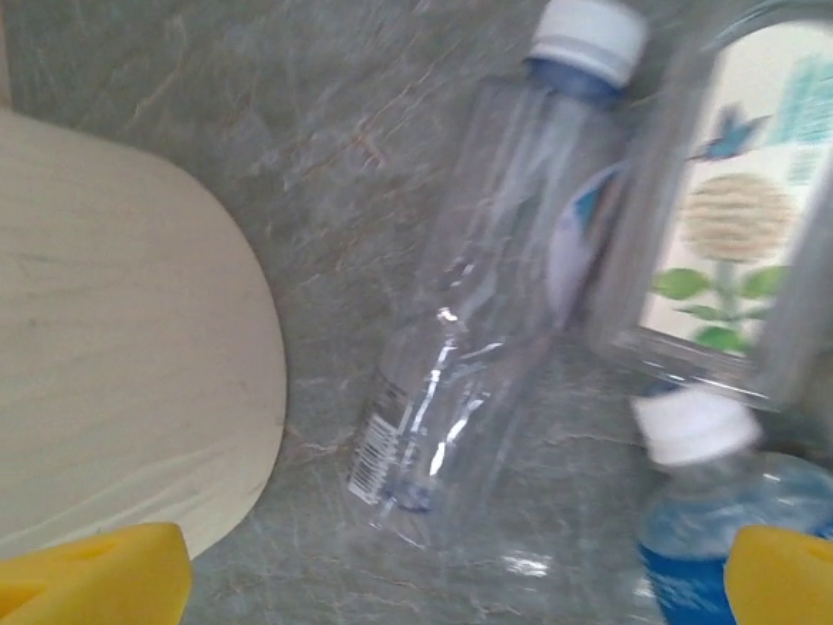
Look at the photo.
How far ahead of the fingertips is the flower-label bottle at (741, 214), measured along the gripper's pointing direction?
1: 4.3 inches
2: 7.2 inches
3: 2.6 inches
3: 2.6 inches
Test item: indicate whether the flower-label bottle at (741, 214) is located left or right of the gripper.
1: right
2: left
1: right
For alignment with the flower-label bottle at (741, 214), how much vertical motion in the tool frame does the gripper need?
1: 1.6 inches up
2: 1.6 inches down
1: 1.6 inches up
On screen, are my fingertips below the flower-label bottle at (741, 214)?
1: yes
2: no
1: yes
